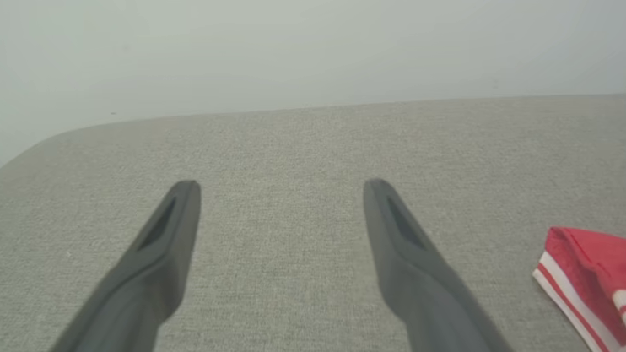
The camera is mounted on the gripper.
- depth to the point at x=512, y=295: 23.2 cm.
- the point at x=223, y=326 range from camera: 23.0 cm.
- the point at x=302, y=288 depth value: 24.9 cm.
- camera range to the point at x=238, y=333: 22.6 cm.
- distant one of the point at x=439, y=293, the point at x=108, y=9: The point at x=108, y=9.
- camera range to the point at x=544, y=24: 60.6 cm.
